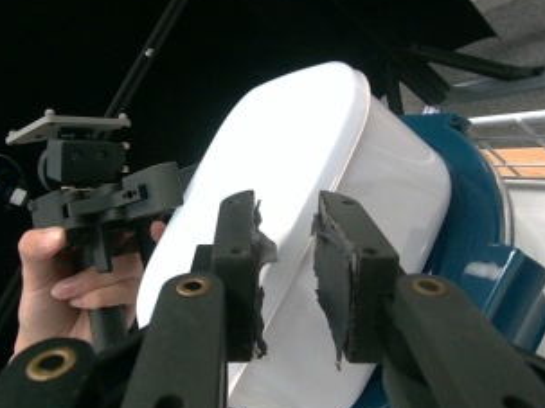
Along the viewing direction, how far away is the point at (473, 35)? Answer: About 136.2 cm.
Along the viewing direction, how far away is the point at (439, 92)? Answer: About 163.2 cm.
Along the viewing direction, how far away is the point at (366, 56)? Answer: About 145.0 cm.
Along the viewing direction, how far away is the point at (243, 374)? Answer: About 13.0 cm.
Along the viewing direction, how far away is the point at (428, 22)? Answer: About 134.7 cm.
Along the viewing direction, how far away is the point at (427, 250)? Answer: About 14.9 cm.
